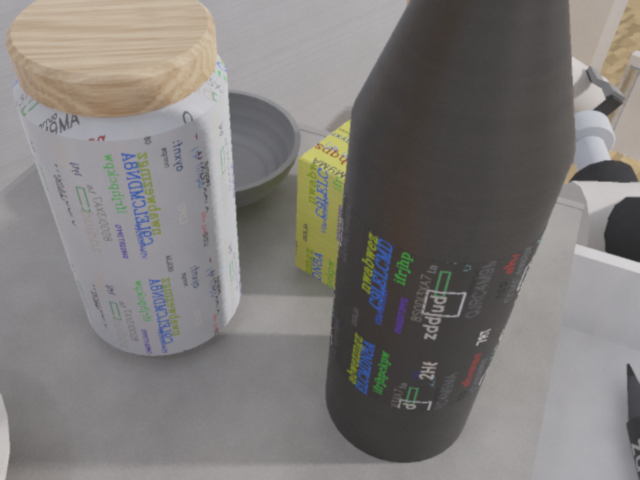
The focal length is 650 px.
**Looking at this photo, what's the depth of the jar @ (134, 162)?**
roughly 20.3 centimeters

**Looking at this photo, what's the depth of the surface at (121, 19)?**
roughly 20.7 centimeters

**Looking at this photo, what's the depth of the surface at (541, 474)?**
roughly 33.9 centimeters

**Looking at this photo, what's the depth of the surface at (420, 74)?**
roughly 14.9 centimeters

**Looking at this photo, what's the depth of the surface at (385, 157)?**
roughly 16.1 centimeters

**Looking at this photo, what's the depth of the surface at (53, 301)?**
roughly 30.1 centimeters

